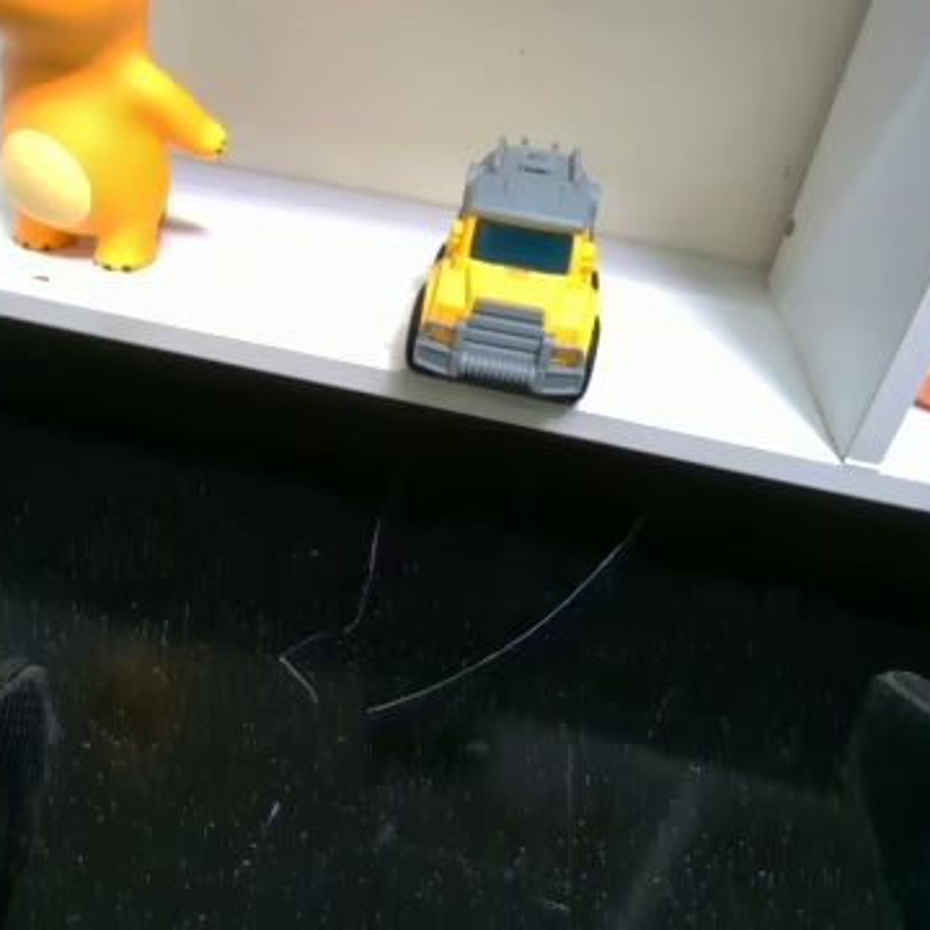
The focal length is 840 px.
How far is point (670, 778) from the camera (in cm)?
28.2
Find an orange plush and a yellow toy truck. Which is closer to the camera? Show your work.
Orange plush: pixel (96, 112), depth ≈ 30.6 cm
Yellow toy truck: pixel (505, 324), depth ≈ 26.3 cm
Depths: 26.3 < 30.6
Closer to the camera: yellow toy truck
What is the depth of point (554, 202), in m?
0.271
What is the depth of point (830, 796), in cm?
28.3
